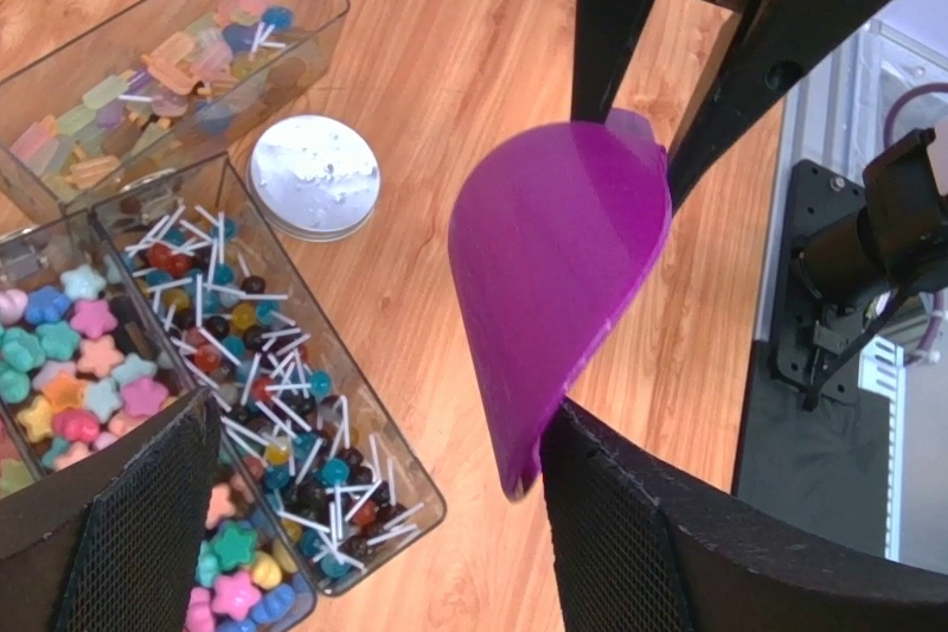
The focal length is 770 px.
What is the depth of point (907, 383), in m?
0.579
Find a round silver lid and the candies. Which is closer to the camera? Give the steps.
Round silver lid: pixel (319, 174), depth ≈ 49.3 cm
Candies: pixel (57, 371), depth ≈ 39.9 cm
Comparison: 39.9 < 49.3
Closer to the camera: candies
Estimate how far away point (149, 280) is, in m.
0.437
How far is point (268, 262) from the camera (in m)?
0.438
